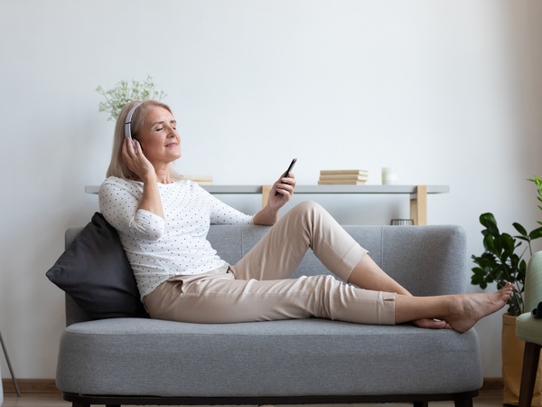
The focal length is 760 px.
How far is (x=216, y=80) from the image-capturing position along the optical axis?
3.74m

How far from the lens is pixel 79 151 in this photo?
372 cm

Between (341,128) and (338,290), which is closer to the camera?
(338,290)

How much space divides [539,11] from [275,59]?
4.36ft

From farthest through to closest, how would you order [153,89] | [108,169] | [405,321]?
1. [153,89]
2. [108,169]
3. [405,321]

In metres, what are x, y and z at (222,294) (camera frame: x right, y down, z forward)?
(-0.16, 0.30, 2.49)

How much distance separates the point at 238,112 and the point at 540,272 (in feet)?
5.56

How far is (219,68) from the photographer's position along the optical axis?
3.74 m

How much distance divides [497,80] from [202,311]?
2.10 metres

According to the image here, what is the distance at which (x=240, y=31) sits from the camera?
3746 mm

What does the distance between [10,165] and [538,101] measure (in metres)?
2.62

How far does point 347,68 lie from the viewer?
12.3 feet

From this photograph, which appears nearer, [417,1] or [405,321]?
[405,321]

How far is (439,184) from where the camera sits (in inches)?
141

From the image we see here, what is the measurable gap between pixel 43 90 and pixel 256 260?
162cm

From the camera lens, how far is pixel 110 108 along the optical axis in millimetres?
3695

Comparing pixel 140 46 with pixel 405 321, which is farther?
pixel 140 46

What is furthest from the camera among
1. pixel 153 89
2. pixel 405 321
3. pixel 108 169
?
pixel 153 89

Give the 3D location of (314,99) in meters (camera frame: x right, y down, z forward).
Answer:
(0.22, -0.51, 3.75)

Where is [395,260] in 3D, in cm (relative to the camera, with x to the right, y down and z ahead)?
(47, 22, 287)

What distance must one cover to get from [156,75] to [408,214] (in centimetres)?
141

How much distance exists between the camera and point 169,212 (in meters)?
2.79

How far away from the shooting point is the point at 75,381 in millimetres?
2299
